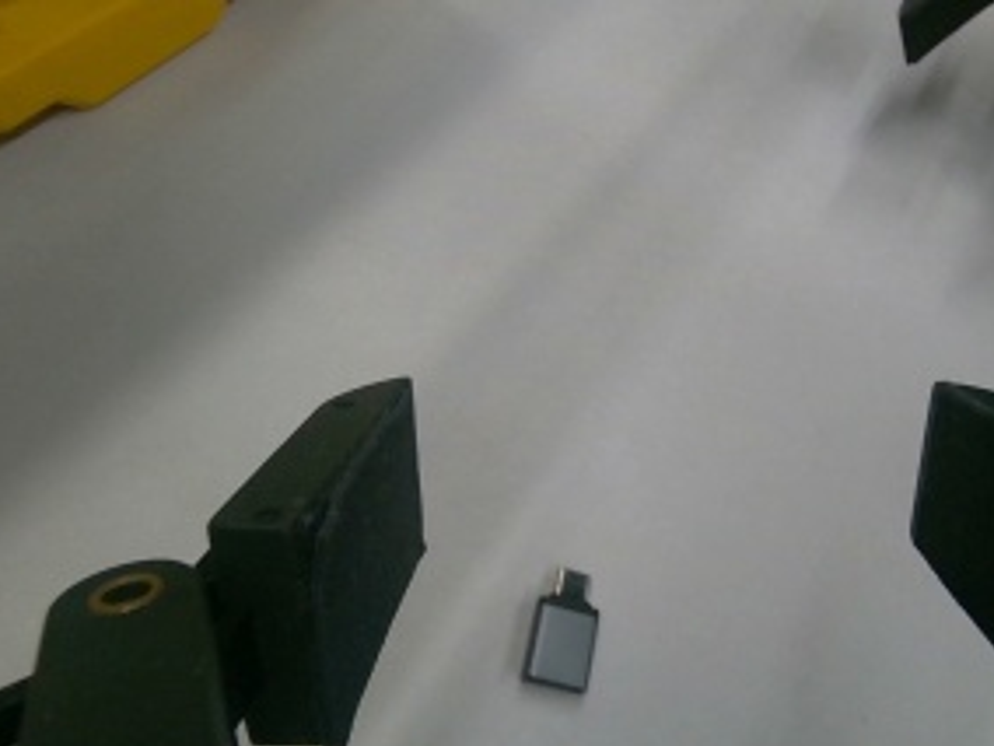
At what distance from the camera does the small dark adapter appear? Measure in cm. A rough figure will do. Number only.
17

